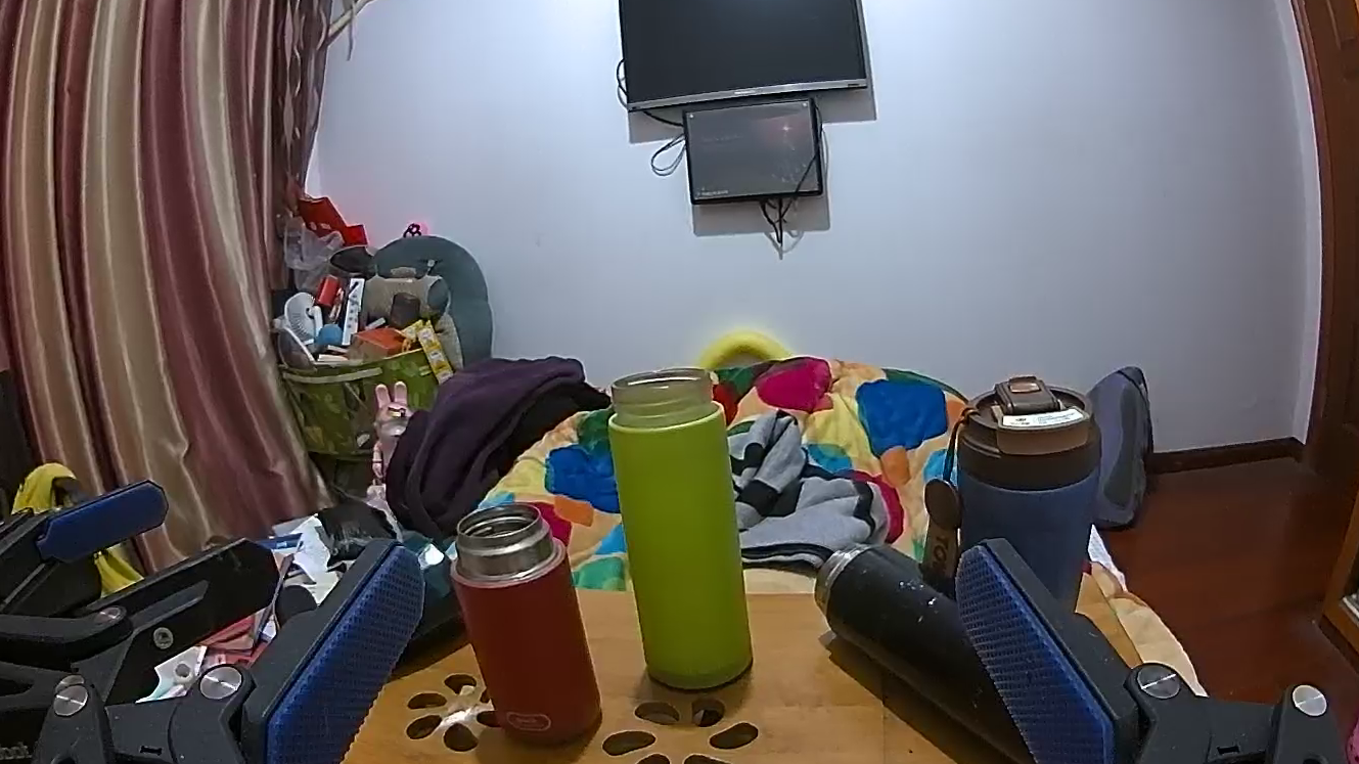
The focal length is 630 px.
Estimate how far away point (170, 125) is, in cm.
140.2
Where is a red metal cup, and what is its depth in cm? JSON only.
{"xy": [515, 592], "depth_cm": 27.8}
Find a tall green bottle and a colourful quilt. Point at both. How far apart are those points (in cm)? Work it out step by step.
Tall green bottle: pixel (669, 445), depth ~ 31.4 cm
Colourful quilt: pixel (879, 425), depth ~ 100.6 cm
Difference in the image plane ~ 33.4 cm
Depth difference = 100.6 - 31.4 = 69.2 cm
Straight-line distance = sqrt(difference in the image plane**2 + depth difference**2) = sqrt(33.4**2 + 69.2**2) = 76.8 cm
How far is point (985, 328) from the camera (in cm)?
184.8
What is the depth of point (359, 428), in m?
1.84
